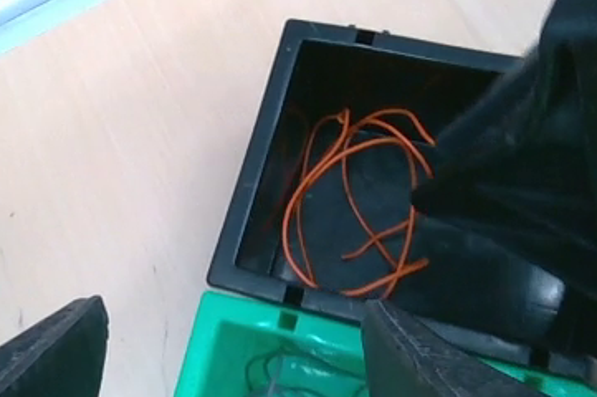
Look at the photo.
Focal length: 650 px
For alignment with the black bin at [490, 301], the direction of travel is right.
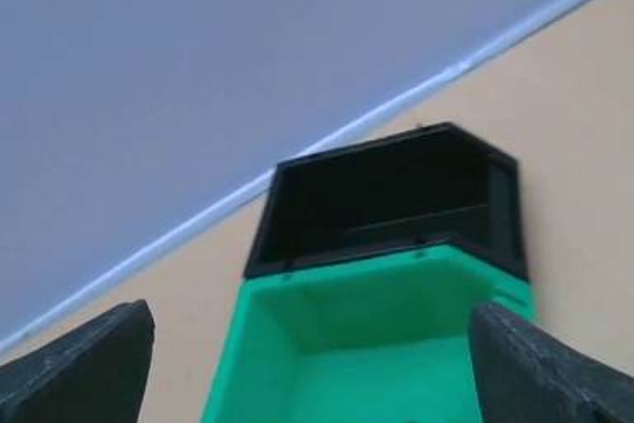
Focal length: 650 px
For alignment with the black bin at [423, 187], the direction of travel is right.
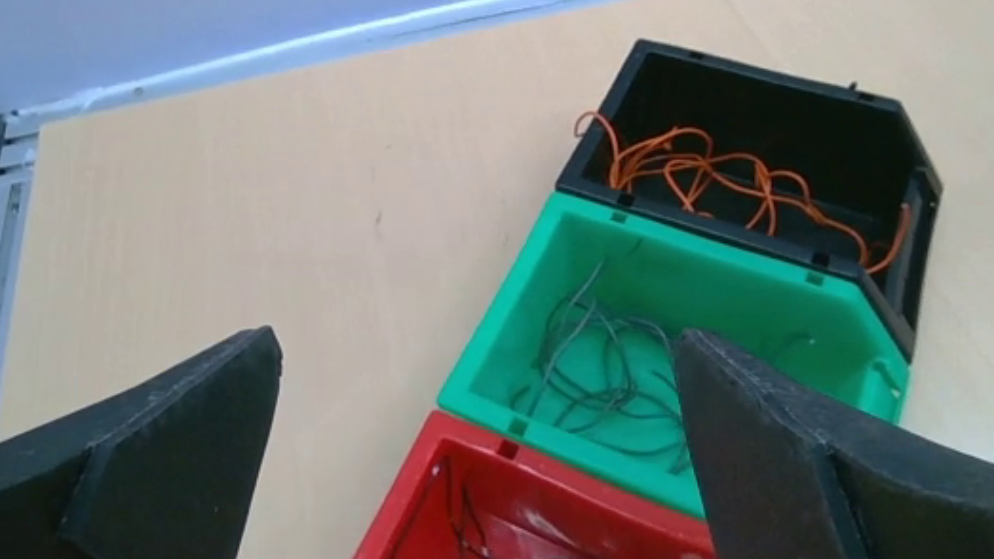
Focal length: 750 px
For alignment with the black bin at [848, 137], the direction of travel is right.
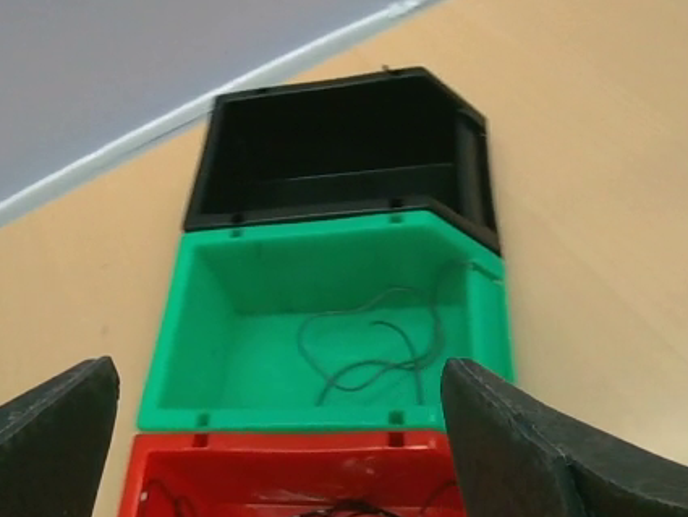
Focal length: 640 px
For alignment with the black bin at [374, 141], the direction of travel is right.
